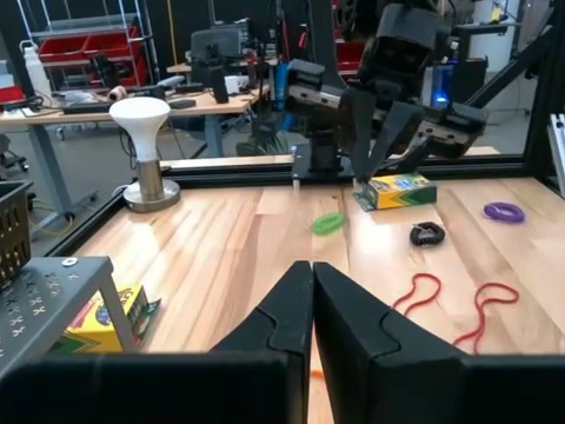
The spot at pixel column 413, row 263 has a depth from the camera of 45.6 centimeters.
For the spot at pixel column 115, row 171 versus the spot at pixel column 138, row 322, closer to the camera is the spot at pixel column 138, row 322.
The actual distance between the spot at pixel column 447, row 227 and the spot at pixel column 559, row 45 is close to 32.7 centimeters.
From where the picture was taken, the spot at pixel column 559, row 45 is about 56.4 centimeters away.
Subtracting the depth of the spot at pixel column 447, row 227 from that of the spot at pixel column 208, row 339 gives -15.8 centimeters.
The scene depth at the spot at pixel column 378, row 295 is 40.9 centimeters.
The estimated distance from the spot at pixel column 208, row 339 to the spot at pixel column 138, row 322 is 8.0 centimeters.
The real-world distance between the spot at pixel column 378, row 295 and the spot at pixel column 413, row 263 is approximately 7.7 centimeters.
